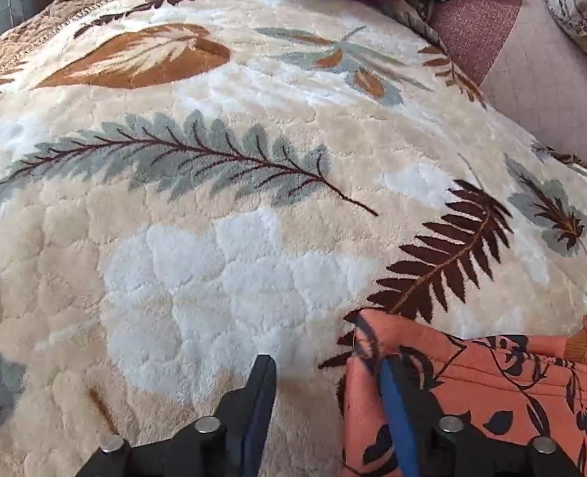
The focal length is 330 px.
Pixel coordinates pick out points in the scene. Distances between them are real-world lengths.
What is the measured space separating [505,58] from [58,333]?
20.87 inches

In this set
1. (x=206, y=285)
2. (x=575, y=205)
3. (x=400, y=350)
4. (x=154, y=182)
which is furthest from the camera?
(x=575, y=205)

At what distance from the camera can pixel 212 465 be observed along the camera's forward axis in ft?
0.206

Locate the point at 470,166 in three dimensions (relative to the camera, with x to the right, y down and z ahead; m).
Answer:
(0.148, -0.066, 0.243)

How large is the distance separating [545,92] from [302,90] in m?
0.373

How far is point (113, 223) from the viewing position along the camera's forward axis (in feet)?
0.470

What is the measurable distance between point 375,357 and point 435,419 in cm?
4.2

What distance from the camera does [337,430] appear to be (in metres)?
0.121

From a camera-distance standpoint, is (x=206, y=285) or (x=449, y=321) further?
(x=449, y=321)

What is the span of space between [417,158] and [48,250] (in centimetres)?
23.6

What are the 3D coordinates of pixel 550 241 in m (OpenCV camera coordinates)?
(0.235, -0.006, 0.230)

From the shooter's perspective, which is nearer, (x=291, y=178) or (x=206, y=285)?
(x=206, y=285)

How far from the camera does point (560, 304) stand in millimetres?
192

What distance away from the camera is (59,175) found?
0.149m

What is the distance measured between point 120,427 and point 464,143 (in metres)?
0.323

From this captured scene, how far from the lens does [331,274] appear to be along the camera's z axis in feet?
0.520

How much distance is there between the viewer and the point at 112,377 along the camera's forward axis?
0.353ft

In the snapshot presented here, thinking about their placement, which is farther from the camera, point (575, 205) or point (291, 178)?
point (575, 205)

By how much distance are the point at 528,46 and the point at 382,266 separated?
417 millimetres

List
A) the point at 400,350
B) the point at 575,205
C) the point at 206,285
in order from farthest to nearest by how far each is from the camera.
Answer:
the point at 575,205, the point at 206,285, the point at 400,350

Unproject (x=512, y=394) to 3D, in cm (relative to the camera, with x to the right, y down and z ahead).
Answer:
(11.4, 7.9, 12.6)

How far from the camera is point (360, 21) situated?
1.031ft

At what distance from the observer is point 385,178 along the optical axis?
0.662 ft
